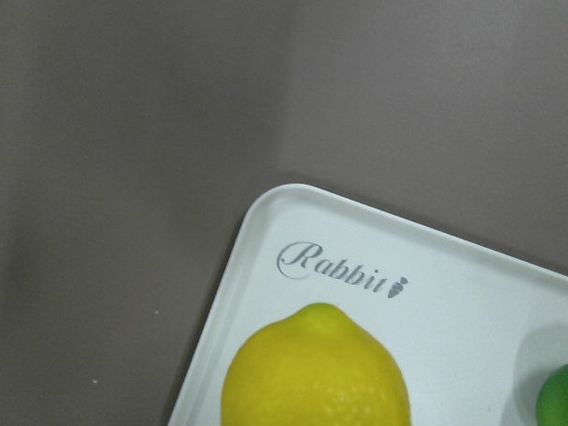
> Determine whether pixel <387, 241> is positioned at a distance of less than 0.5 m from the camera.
Yes
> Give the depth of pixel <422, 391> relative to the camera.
29.4 cm
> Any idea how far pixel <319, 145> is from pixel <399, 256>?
9.1 cm
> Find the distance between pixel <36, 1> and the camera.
28.2 cm
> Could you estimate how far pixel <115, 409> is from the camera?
29.7 cm
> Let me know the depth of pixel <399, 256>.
29.2 cm
